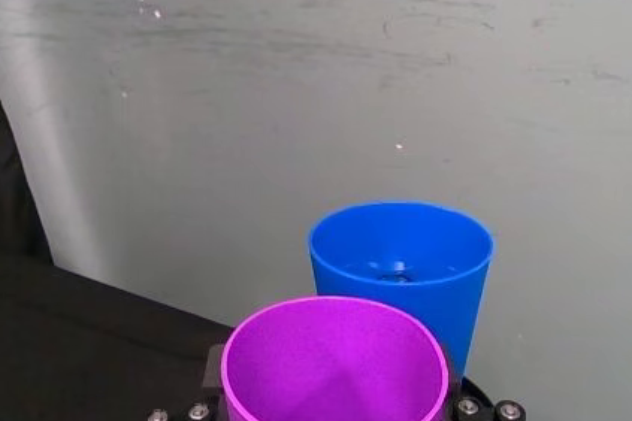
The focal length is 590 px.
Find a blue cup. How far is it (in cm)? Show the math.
Location: (417, 259)
Edges: (326, 217), (479, 302)
Apparent size = √((479 − 326)² + (302 − 217)²) = 175 px
Physical size ≈ 6.2 cm
Depth = focal length × physical size / apparent size = 590 × 6.2 / 175 = 20.9 cm
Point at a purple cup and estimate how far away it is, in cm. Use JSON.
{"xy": [335, 379], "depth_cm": 15.7}
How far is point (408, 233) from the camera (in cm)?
23.0
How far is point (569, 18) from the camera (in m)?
0.510
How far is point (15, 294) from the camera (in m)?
0.503
